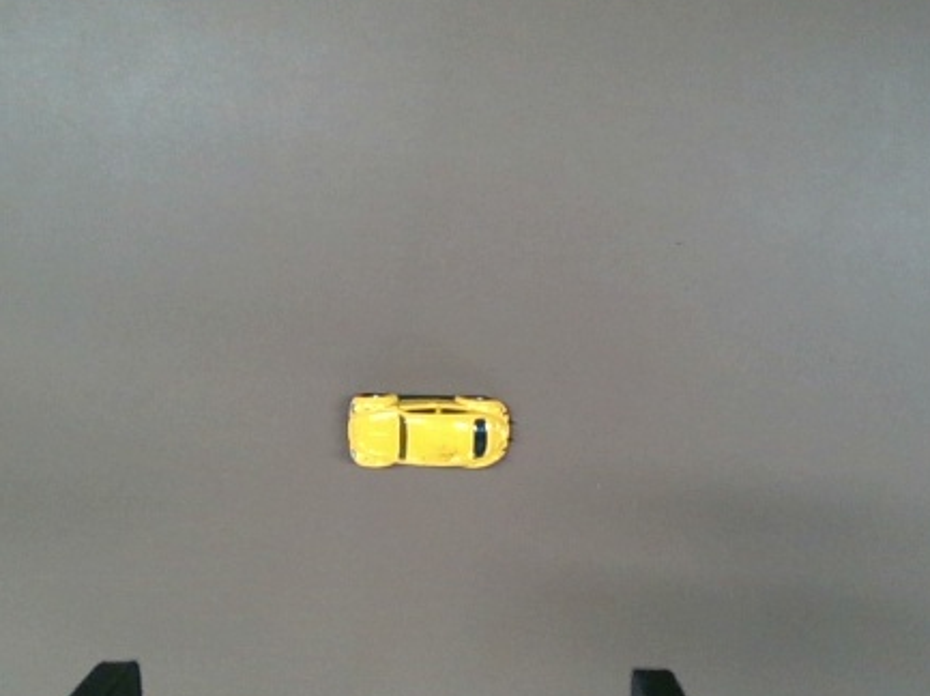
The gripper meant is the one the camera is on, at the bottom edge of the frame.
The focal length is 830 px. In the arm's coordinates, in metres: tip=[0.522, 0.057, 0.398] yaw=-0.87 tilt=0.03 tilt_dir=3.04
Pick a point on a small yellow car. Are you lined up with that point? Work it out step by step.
Small yellow car: at (428, 430)
Spot straight below the gripper: (439, 390)
Gap right in the image: about -0.007 m
Gap up in the image: about -0.020 m
Image right, in the arm's axes = (cos(yaw), sin(yaw)) = (cos(-0.87), sin(-0.87)) = (0.645, -0.764)
Image up, in the arm's axes = (-sin(yaw), cos(yaw)) = (0.764, 0.645)
Move = gap right * image right + gap up * image up = -0.007 * (0.645, -0.764) + (-0.020) * (0.764, 0.645) = (-0.020, -0.008) m
Target = tip + move = (0.522, 0.057) + (-0.020, -0.008) = (0.502, 0.049) m
Length of the move = sqrt((-0.020)^2 + (-0.008)^2) = 0.022 m
Lined up (within 0.02 m)? 0.022 >= 0.02, so no
